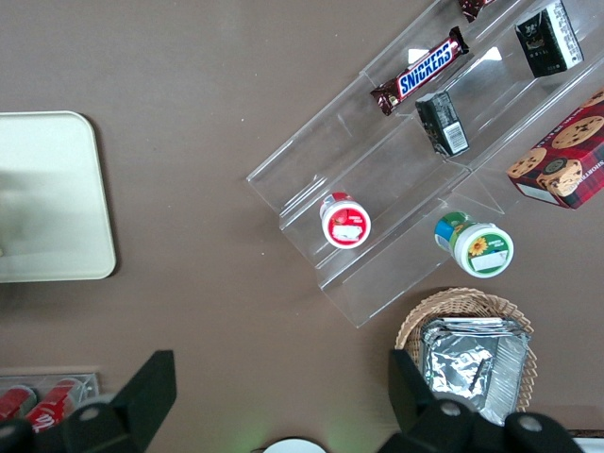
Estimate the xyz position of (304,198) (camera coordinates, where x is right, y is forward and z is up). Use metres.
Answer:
(-0.005, 0.573, 0.038)

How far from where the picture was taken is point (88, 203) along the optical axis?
0.570m

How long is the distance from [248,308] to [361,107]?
14.50 inches

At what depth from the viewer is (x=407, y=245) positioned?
55.8 cm

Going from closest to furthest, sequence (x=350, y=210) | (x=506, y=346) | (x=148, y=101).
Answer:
(x=350, y=210)
(x=148, y=101)
(x=506, y=346)

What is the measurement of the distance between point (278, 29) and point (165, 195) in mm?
292

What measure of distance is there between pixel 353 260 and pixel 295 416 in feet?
1.159

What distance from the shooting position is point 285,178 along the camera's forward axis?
0.573 m

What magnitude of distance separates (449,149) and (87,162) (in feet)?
1.643

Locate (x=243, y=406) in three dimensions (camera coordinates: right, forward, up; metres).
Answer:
(-0.117, 0.678, -0.330)

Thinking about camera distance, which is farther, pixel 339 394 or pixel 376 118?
pixel 339 394

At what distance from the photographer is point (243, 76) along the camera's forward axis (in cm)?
53.2

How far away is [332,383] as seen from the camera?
67.2 cm

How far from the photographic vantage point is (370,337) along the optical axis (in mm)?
654

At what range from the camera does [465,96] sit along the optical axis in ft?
1.799

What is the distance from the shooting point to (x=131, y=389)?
0.374ft

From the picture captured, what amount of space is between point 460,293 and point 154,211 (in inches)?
19.95

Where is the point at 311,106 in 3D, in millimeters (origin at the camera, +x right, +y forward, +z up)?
(6, 546, 172)

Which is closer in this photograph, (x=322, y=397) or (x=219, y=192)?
(x=219, y=192)

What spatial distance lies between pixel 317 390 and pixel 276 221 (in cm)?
32.2

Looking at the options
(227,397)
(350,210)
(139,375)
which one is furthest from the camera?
(227,397)

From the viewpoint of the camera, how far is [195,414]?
67.9 cm

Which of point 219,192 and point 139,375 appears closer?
point 139,375
